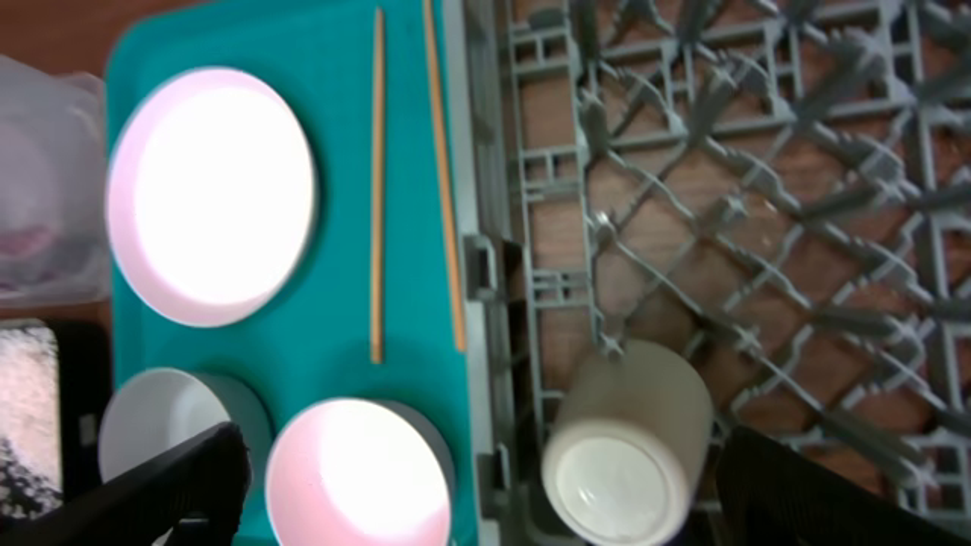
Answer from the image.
> Give the horizontal offset in the image from the fingertips to the white cup located at (625, 452).
Options: left: 5.3 cm | right: 5.3 cm
right: 5.3 cm
> How much farther forward along the gripper's axis is the white cup located at (625, 452) than the fingertips?
Options: 10.0 cm | 6.6 cm
6.6 cm
> In the wrist-mounted camera's picture, how far above or below the tool's aim does the white cup located at (625, 452) appear?
Options: down: 6.6 cm | up: 6.6 cm
down: 6.6 cm
